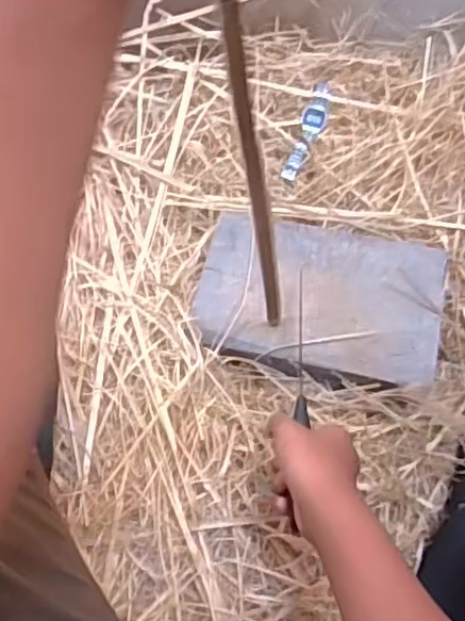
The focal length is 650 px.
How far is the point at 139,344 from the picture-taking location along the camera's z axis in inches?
30.49

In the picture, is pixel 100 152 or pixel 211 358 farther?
pixel 100 152

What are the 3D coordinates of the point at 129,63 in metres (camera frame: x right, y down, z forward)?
(-0.162, -0.373, 0.997)

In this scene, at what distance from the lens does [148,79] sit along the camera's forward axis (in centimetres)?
93.8

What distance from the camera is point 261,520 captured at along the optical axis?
0.70 meters

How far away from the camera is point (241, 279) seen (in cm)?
77.6

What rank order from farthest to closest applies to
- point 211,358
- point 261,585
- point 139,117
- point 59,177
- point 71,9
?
point 139,117
point 211,358
point 261,585
point 59,177
point 71,9

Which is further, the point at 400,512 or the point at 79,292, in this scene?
the point at 79,292

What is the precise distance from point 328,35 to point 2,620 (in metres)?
0.90

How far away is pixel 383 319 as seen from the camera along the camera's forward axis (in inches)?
30.04

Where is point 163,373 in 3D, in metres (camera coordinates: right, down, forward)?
(-0.086, 0.076, 0.774)

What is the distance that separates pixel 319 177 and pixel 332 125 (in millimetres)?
80

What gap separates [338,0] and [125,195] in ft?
1.33

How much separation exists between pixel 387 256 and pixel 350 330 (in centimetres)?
10.2

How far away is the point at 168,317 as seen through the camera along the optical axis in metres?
0.80

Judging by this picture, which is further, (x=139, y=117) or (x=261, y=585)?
(x=139, y=117)

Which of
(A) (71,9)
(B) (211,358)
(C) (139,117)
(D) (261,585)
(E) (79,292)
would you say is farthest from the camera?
(C) (139,117)

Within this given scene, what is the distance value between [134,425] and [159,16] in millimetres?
594

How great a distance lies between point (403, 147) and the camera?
0.89 meters

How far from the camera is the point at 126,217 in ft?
2.89

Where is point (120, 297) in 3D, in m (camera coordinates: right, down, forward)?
(-0.145, -0.015, 0.817)

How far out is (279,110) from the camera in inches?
36.76

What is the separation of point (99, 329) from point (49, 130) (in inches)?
25.76
